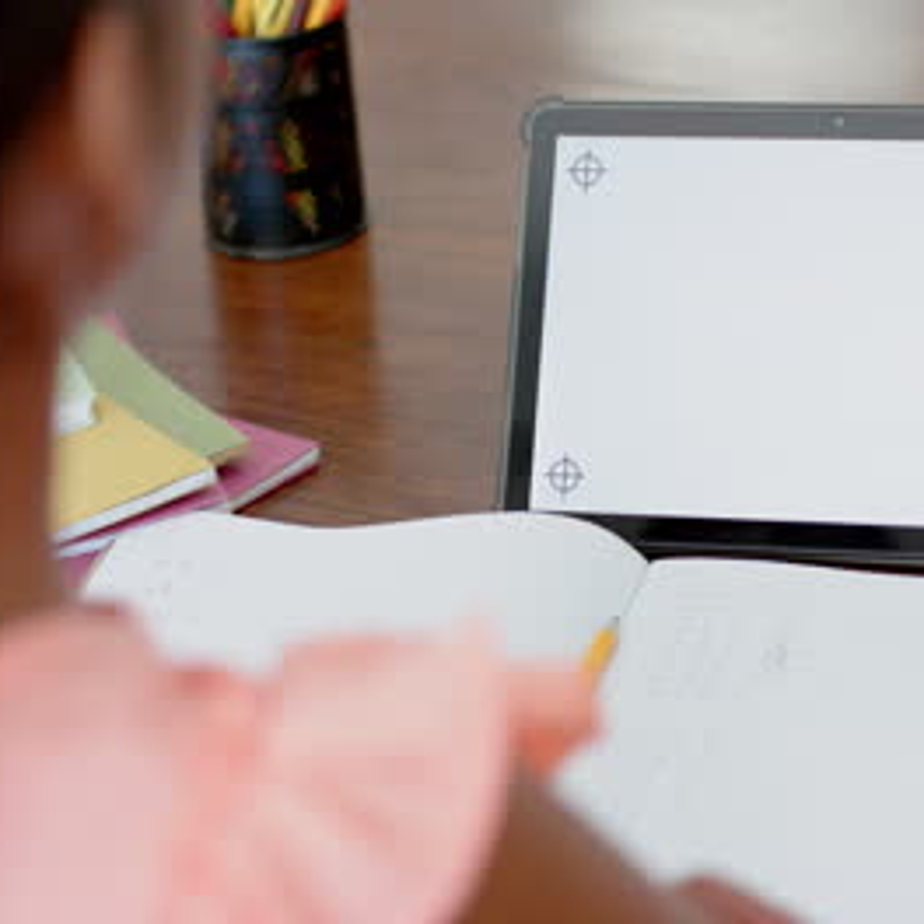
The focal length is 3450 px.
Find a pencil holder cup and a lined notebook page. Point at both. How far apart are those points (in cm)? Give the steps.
Pencil holder cup: at (285, 148), depth ≈ 151.9 cm
Lined notebook page: at (369, 586), depth ≈ 130.2 cm
Difference across the image ≈ 19.1 cm
Depth difference = 151.9 - 130.2 = 21.7 cm
Total distance = √(difference across the image² + depth difference²) = √(19.1² + 21.7²) = 28.9 cm
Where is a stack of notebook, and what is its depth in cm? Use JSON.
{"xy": [148, 449], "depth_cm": 137.7}
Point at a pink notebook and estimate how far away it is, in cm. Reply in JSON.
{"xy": [229, 488], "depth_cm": 138.2}
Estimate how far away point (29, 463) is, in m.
0.881
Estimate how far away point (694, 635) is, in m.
1.266
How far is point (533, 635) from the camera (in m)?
1.261
